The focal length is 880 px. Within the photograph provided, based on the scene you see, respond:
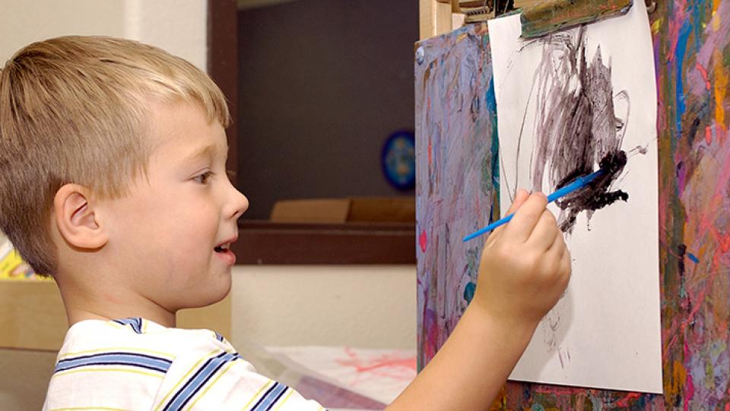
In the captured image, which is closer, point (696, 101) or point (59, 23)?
point (696, 101)

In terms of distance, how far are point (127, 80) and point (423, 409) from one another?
0.41 m

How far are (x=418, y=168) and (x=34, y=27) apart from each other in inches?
30.6

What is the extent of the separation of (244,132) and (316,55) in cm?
68

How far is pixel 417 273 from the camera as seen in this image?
106 cm

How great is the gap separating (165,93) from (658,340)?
1.63ft

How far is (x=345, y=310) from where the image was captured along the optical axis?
188 cm

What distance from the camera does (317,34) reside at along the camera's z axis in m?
5.58

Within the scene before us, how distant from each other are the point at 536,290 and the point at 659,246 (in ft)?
0.38

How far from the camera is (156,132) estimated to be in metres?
0.81

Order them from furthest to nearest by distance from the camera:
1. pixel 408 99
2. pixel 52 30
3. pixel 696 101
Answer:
pixel 408 99, pixel 52 30, pixel 696 101

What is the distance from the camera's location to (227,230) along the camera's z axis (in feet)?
2.81

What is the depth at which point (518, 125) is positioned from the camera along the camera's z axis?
0.91m

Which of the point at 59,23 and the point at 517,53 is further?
the point at 59,23

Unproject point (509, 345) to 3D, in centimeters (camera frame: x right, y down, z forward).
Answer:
(12, 12, 74)

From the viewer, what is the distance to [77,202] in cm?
82

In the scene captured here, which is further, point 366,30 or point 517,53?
point 366,30

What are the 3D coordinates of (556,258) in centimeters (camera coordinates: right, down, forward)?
(16, 4, 74)

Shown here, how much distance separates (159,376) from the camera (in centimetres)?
72

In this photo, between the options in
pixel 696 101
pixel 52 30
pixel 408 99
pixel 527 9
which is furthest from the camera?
pixel 408 99

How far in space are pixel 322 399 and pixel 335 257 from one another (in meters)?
0.53

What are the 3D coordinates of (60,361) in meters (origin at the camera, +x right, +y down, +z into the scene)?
(-0.27, 0.14, 0.78)

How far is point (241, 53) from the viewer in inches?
226
